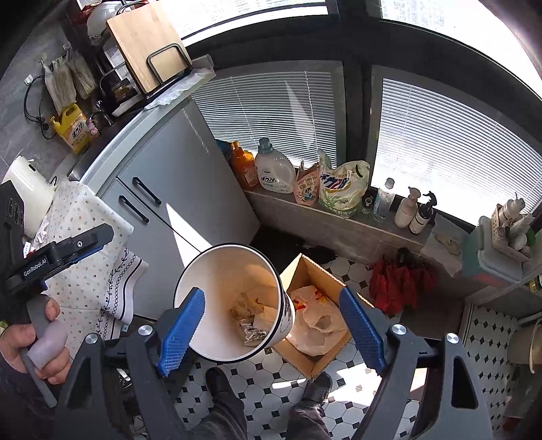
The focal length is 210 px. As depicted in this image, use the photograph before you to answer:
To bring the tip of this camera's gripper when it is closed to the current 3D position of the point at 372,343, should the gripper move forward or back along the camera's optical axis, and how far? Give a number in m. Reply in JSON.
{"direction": "back", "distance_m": 0.060}

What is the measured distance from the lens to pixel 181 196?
615mm

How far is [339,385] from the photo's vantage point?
740mm

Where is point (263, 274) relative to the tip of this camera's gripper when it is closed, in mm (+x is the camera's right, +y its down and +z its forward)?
(-19, 73, 404)

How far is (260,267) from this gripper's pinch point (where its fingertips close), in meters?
0.365

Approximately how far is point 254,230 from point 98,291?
820 millimetres

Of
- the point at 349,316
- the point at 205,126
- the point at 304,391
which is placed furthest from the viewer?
the point at 304,391

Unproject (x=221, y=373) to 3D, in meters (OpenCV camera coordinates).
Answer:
(-0.255, 0.726, 0.873)

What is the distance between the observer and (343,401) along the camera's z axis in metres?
0.689

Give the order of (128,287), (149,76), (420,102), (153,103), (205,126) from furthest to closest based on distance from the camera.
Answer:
(205,126) > (128,287) > (153,103) > (149,76) > (420,102)

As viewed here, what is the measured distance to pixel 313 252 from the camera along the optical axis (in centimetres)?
108.3

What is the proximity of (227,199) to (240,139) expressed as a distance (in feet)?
0.874

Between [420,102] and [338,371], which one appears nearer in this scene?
[420,102]

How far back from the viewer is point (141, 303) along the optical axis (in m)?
0.568

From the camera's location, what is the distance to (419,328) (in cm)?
74.9

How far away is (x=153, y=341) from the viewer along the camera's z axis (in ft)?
0.216

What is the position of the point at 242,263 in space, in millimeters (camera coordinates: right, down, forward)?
(-67, 74, 486)

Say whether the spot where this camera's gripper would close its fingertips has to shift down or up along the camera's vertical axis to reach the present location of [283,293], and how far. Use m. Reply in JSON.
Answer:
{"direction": "down", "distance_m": 0.069}

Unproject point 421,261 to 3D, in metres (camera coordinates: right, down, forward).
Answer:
(0.609, 0.117, 0.677)

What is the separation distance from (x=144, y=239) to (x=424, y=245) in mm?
939

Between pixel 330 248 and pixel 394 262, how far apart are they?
0.351 meters

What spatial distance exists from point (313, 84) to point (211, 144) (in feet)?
1.261

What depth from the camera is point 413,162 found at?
509 millimetres

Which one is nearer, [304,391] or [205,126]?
[205,126]

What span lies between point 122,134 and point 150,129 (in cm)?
8.1

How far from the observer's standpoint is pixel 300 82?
1.571 ft

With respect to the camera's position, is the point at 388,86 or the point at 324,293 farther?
the point at 324,293
